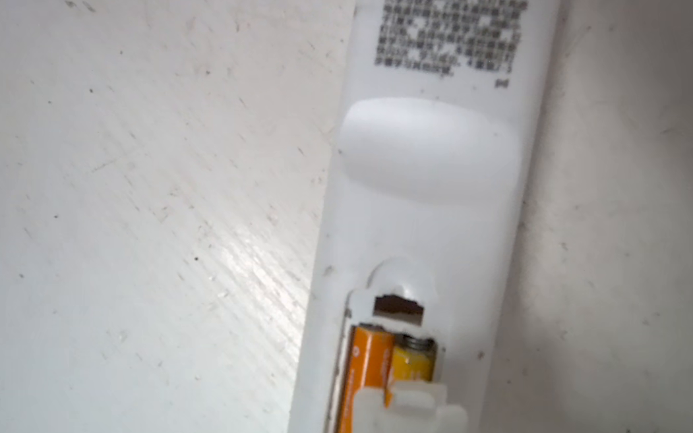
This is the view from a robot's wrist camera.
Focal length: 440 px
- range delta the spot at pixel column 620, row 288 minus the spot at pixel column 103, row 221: -0.037 m
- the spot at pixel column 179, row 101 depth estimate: 0.137 m
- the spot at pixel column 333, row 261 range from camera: 0.108 m
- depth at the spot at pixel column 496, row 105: 0.099 m
